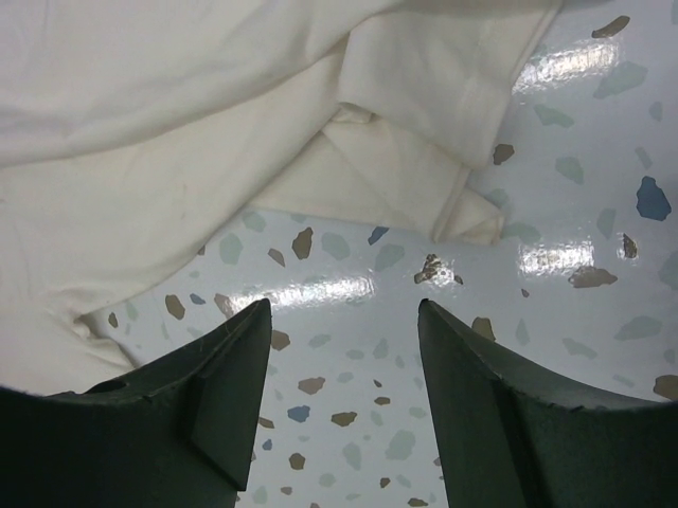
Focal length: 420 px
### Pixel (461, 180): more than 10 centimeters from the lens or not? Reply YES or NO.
YES

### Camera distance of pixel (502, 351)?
9.6 centimeters

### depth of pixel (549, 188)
20.0 centimeters

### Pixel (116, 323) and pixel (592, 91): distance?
33.2 centimeters

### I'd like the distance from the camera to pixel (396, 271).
23.4 centimeters

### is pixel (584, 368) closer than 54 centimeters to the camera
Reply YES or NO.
YES

